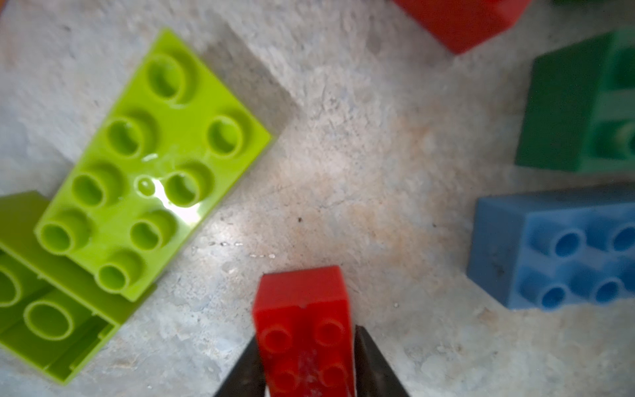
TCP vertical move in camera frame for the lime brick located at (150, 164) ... Up.
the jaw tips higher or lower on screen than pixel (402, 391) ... Higher.
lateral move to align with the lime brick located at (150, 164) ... 42 mm left.
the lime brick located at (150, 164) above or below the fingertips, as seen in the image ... Above.
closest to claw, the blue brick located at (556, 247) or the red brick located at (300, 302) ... The red brick.
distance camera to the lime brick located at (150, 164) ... 58 mm.
